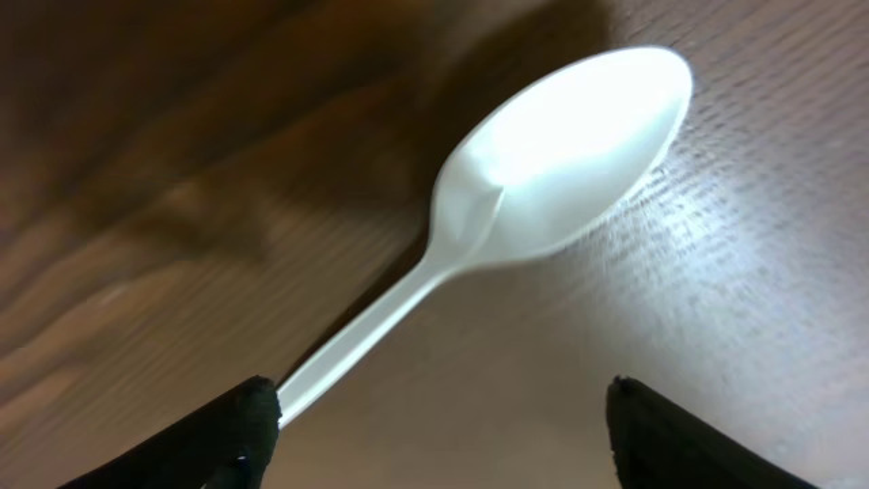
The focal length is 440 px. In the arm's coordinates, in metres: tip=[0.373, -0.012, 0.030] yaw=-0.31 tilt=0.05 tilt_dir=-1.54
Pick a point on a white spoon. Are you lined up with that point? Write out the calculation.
White spoon: pixel (560, 154)
Where the gripper would land: (431, 299)
Offset right in the picture: about 0.030 m
Offset up in the picture: about 0.044 m
Picture right, in the arm's axes = (cos(yaw), sin(yaw)) = (cos(-0.31), sin(-0.31)) = (0.952, -0.305)
Picture up, in the arm's axes = (-sin(yaw), cos(yaw)) = (0.305, 0.952)
Move = offset right * picture right + offset up * picture up = 0.030 * (0.952, -0.305) + 0.044 * (0.305, 0.952) = (0.042, 0.033) m
Goal = tip + move = (0.373, -0.012) + (0.042, 0.033) = (0.415, 0.021) m
Distance to move = sqrt(0.042^2 + 0.033^2) = 0.053 m
Lined up (within 0.02 m)? 0.053 >= 0.02, so no
